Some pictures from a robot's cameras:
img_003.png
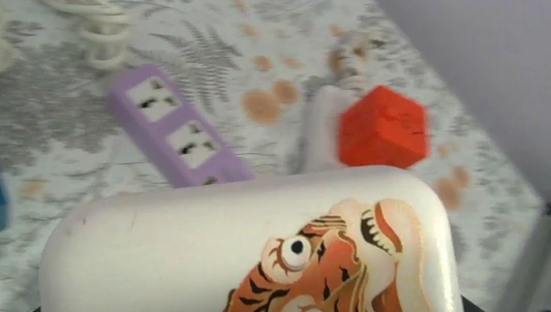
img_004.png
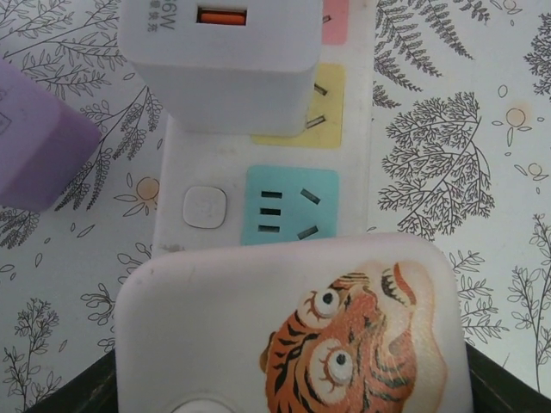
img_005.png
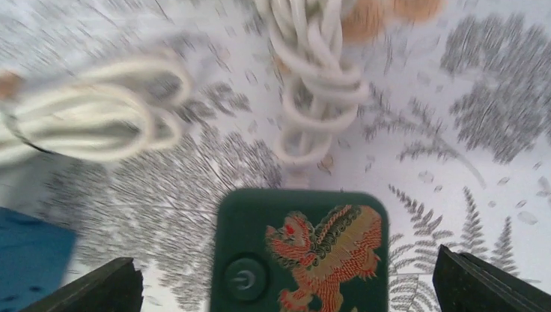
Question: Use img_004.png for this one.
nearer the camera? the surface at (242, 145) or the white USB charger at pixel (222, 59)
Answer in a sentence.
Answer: Weighing the surface at (242, 145) against the white USB charger at pixel (222, 59) for camera distance, the nearer is the white USB charger at pixel (222, 59).

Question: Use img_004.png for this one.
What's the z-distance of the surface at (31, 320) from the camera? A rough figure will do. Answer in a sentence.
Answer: Judging by eye, the surface at (31, 320) is 16cm from the camera.

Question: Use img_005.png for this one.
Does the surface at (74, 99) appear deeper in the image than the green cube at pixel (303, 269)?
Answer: Yes

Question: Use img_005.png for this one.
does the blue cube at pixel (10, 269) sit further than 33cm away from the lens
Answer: No

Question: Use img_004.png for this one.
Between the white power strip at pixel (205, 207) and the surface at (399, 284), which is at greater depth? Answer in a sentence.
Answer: Depth comparison of the white power strip at pixel (205, 207) and the surface at (399, 284): the farther is the white power strip at pixel (205, 207).

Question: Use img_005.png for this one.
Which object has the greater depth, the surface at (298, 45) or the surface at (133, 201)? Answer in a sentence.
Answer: As for the surface at (298, 45) and the surface at (133, 201), the farther away is the surface at (133, 201).

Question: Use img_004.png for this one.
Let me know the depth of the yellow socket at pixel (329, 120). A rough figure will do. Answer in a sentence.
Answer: The distance from the camera to the yellow socket at pixel (329, 120) comes out to 14cm.

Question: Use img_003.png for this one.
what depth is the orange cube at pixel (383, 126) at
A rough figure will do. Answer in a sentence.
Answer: The distance between the lens and the orange cube at pixel (383, 126) is 39cm.

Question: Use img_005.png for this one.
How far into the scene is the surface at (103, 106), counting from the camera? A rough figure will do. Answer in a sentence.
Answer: The depth at the surface at (103, 106) is 17cm.

